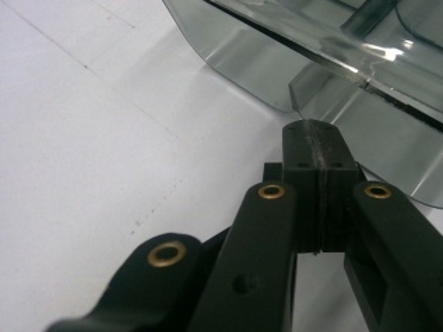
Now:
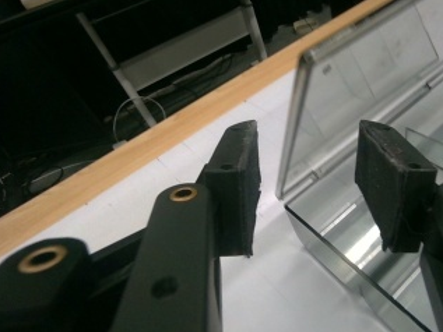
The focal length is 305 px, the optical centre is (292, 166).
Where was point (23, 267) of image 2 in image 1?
on the gripper
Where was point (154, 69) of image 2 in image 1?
out of view
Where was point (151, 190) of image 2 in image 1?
out of view
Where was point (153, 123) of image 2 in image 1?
out of view
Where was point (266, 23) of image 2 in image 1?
out of view
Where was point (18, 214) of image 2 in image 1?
out of view
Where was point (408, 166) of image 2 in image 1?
on the gripper
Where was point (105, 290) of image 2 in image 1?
on the gripper
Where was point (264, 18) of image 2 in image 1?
out of view
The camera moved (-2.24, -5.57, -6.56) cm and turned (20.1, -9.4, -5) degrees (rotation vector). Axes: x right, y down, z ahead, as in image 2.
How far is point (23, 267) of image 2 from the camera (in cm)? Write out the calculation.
In image 1: it moves with the camera, so can't triangulate
Depth ≈ 5.2 cm
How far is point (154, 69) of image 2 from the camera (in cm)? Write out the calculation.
In image 1: out of view, so can't triangulate
Depth ≈ 149.8 cm
